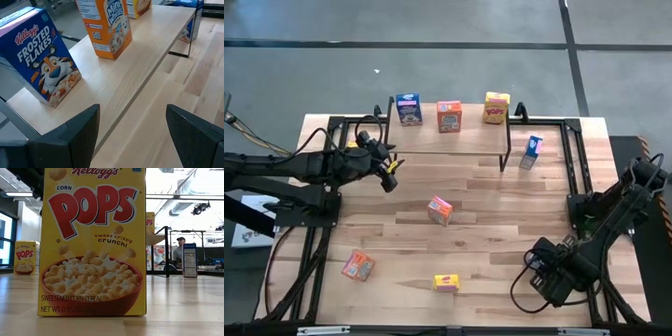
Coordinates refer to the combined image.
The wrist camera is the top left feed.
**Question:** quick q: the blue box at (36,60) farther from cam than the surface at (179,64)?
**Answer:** no

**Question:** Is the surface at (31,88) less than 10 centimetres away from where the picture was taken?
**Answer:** no

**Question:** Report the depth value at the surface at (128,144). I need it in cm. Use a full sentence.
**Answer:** The surface at (128,144) appears at a camera distance of 31.9 centimetres.

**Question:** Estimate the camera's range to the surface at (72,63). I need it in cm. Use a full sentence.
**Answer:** The surface at (72,63) appears at a camera distance of 24.2 centimetres.

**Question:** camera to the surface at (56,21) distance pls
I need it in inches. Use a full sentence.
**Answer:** In this image, the depth of the surface at (56,21) is roughly 122.8 inches.

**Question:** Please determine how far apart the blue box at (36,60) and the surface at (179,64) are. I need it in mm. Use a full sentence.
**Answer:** The distance separating the blue box at (36,60) and the surface at (179,64) is roughly 381 millimetres.

